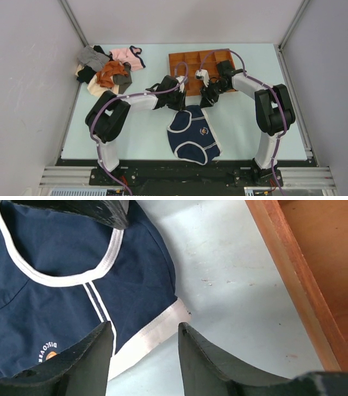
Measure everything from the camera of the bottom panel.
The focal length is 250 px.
Compared with the jaws, the underwear @ column 54, row 265 is off to the left.
Measured along the approach axis, the fingertips are short of the underwear @ column 54, row 265 by 0.08 m.
